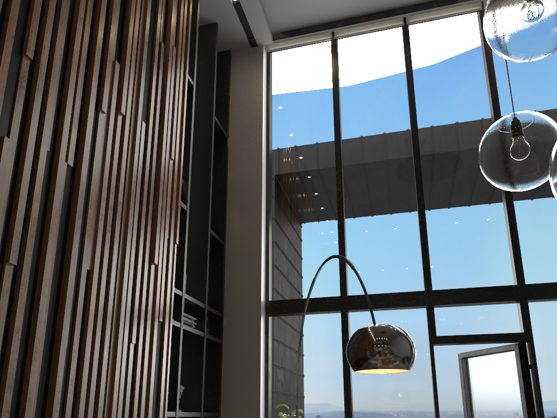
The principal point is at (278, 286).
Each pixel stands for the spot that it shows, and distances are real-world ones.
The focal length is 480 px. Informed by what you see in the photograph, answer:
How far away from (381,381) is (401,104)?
318cm

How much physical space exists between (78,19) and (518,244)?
13.7 ft

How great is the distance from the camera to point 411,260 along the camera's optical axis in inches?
198

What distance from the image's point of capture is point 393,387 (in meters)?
4.75

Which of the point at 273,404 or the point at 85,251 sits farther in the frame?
the point at 273,404

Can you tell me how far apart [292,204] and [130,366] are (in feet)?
10.2

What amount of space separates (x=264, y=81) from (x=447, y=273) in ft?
10.5

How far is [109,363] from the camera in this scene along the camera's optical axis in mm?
2824

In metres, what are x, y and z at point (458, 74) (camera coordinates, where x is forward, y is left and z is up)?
(5.43, -2.06, 2.42)

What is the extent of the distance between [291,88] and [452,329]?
3525 mm

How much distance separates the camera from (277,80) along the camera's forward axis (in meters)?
6.06

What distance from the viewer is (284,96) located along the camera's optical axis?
5969 mm

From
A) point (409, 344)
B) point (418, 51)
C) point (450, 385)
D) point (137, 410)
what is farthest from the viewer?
point (450, 385)

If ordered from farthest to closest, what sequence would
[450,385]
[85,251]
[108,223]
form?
[450,385] > [108,223] > [85,251]

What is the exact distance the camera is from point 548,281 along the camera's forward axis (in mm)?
4631

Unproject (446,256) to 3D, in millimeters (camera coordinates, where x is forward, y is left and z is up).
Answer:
(4946, -1743, 316)

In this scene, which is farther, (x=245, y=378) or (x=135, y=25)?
(x=245, y=378)

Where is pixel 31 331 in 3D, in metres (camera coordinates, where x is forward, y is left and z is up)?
(2.26, 1.17, -0.21)

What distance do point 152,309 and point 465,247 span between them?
129 inches

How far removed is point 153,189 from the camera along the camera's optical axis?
3.47 meters

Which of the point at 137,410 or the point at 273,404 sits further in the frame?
the point at 273,404

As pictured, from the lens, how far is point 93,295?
2692mm

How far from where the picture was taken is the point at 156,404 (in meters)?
3.35
